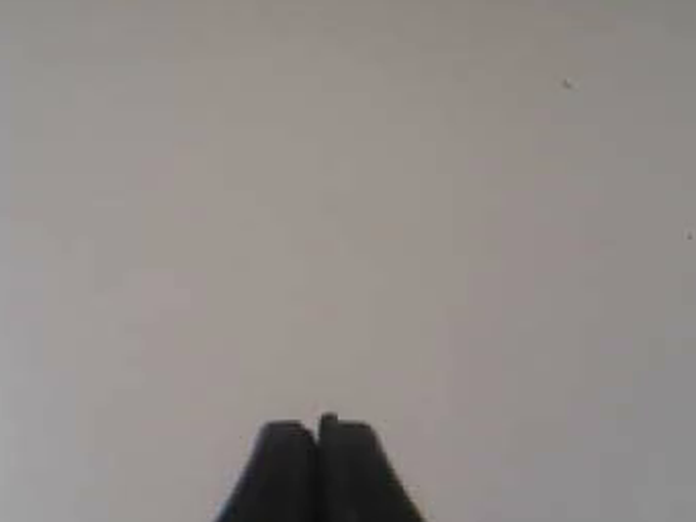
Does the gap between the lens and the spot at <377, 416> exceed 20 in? no
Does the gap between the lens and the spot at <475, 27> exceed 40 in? no
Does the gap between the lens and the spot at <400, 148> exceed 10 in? yes
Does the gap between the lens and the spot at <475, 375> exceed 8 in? yes
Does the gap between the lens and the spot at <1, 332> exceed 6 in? yes
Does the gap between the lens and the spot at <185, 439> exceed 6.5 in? yes
